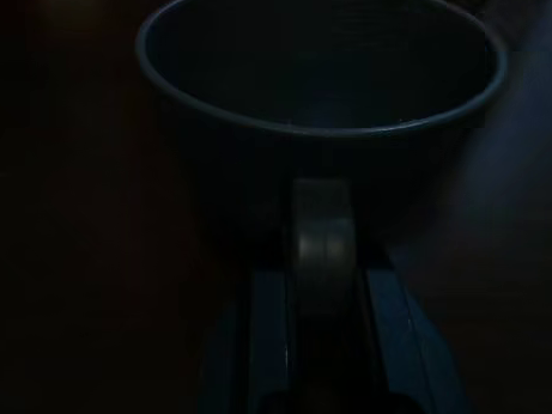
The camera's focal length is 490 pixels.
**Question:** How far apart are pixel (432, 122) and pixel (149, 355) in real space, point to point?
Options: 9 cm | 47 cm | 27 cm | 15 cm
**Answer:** 9 cm

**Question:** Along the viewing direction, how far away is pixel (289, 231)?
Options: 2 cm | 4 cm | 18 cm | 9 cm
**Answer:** 9 cm

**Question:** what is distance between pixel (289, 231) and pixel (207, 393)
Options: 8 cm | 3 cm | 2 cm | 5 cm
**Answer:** 3 cm

